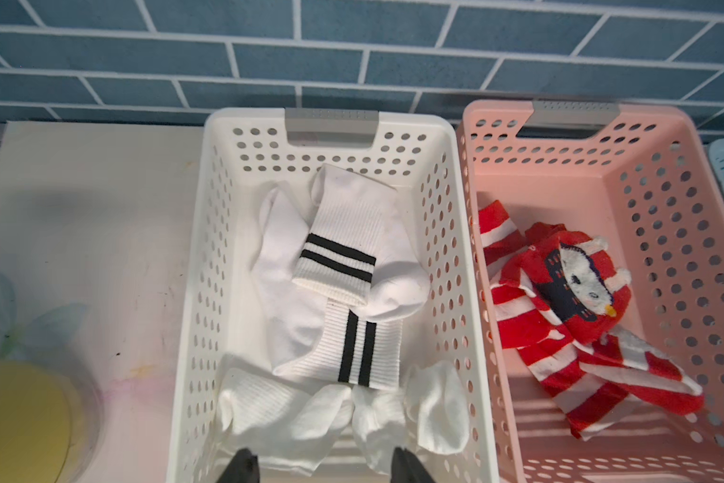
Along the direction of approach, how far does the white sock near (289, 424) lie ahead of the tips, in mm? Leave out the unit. 120
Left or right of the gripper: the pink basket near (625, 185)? right
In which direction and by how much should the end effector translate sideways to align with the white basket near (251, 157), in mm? 71 to the left
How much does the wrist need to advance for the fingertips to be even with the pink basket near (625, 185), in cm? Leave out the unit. 27.7
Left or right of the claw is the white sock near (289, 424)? left
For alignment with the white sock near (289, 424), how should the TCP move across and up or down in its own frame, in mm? 29 to the left, then 139 down
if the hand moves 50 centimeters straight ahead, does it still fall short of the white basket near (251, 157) no
